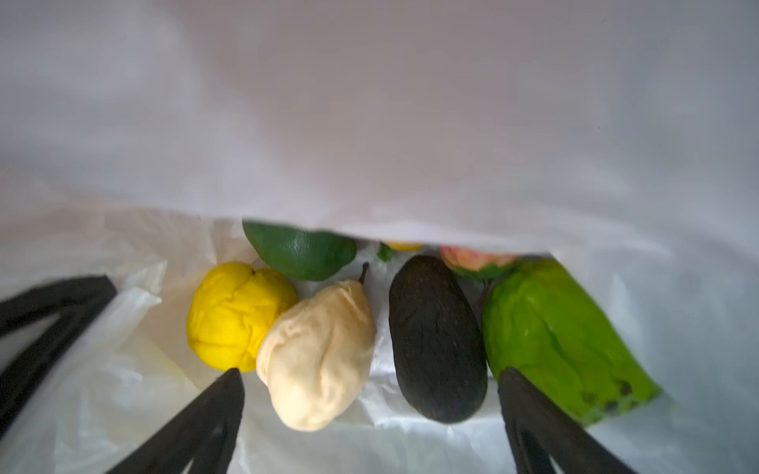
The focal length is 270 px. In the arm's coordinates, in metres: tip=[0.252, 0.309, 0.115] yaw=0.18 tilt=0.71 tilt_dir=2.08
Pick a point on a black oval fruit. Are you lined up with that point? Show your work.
Black oval fruit: pixel (437, 341)
Spot straight below the gripper: (399, 353)
Gap right in the picture ≈ 0.020 m
Gap up in the picture ≈ 0.008 m
Picture right, in the arm's axes = (cos(yaw), sin(yaw)) = (cos(0.18), sin(0.18)) = (0.984, 0.179)
Picture up, in the arm's axes = (-sin(yaw), cos(yaw)) = (-0.179, 0.984)
Move = gap right × picture right + gap up × picture up = 0.020 × (0.984, 0.179) + 0.008 × (-0.179, 0.984) = (0.018, 0.011) m
Target = tip + move = (0.252, 0.309) + (0.018, 0.011) = (0.270, 0.320) m
Length of the move = √(0.018² + 0.011²) = 0.021 m
Lined up (within 0.02 m)? 0.021 ≥ 0.02, so no
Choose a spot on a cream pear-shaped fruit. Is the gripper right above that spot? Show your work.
Cream pear-shaped fruit: pixel (318, 357)
Spot straight below the gripper: (399, 353)
Gap right in the picture ≈ -0.040 m
Gap up in the picture ≈ -0.001 m
Picture right, in the arm's axes = (cos(yaw), sin(yaw)) = (cos(0.18), sin(0.18)) = (0.984, 0.179)
Picture up, in the arm's axes = (-sin(yaw), cos(yaw)) = (-0.179, 0.984)
Move = gap right × picture right + gap up × picture up = -0.040 × (0.984, 0.179) + (-0.001) × (-0.179, 0.984) = (-0.039, -0.008) m
Target = tip + move = (0.252, 0.309) + (-0.039, -0.008) = (0.213, 0.301) m
Length of the move = √((-0.039)² + (-0.008)²) = 0.040 m
Lined up (within 0.02 m)? 0.040 ≥ 0.02, so no
